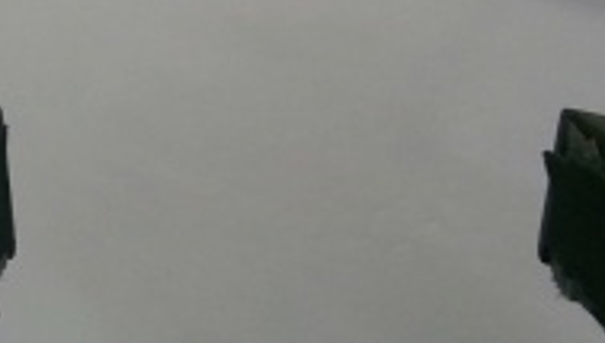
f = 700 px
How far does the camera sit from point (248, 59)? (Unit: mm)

231 mm

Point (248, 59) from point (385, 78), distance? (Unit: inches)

2 in

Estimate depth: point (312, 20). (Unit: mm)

238 mm

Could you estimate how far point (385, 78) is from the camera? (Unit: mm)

227 mm

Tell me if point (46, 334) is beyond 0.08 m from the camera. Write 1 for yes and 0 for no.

1

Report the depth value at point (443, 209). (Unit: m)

0.20 m

